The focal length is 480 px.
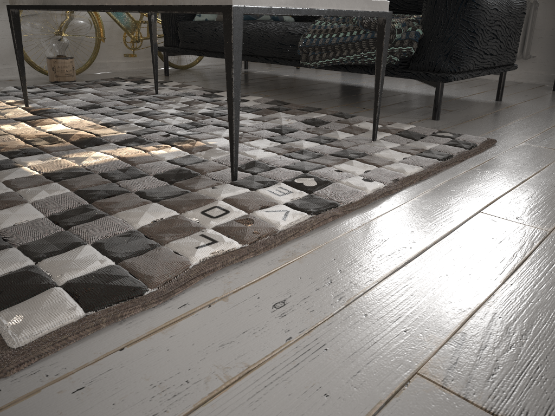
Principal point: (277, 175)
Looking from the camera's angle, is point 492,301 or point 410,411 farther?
point 492,301

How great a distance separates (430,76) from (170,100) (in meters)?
1.28

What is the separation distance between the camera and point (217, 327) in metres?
0.72

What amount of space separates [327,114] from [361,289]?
148 centimetres

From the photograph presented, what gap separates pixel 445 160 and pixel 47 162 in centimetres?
123

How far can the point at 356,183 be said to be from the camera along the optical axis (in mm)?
1270

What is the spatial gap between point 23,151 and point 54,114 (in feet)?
2.01

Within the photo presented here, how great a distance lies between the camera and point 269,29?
2829 mm

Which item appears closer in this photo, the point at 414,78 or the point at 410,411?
the point at 410,411

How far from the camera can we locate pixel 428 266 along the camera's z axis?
91 centimetres

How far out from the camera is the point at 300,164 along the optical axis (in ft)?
4.71

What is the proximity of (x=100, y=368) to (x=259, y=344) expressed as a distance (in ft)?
0.70

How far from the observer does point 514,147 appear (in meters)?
1.79

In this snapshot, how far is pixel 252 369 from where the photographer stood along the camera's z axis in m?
0.64

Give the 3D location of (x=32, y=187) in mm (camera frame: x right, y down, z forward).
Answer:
(-617, 30, 1208)

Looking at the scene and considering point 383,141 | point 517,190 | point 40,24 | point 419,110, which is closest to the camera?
point 517,190

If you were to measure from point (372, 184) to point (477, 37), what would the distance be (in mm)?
1258

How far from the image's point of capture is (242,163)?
1451 millimetres

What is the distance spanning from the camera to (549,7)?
137 inches

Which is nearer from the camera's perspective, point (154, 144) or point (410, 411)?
point (410, 411)

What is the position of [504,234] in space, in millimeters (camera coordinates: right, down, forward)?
(496, 130, 1048)

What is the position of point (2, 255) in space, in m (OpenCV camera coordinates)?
(-0.49, 0.14, 0.86)

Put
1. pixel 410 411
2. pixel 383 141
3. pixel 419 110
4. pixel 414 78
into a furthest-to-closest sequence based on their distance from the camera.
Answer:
pixel 419 110 → pixel 414 78 → pixel 383 141 → pixel 410 411
